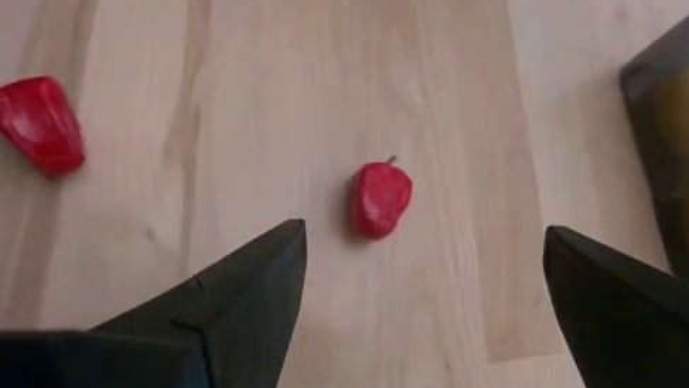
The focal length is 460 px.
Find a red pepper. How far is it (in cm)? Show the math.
Location: (27, 108)
Opposite edges: (15, 81), (58, 175)
Apparent size = sqrt((58 - 15)^2 + (175 - 81)^2) = 103 px
Physical size: about 3.6 cm
Distance = focal length * physical size / apparent size = 460 * 3.6 / 103 = 16.1 cm
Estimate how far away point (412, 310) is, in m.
0.219
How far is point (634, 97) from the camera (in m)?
0.323
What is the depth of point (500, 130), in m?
0.276
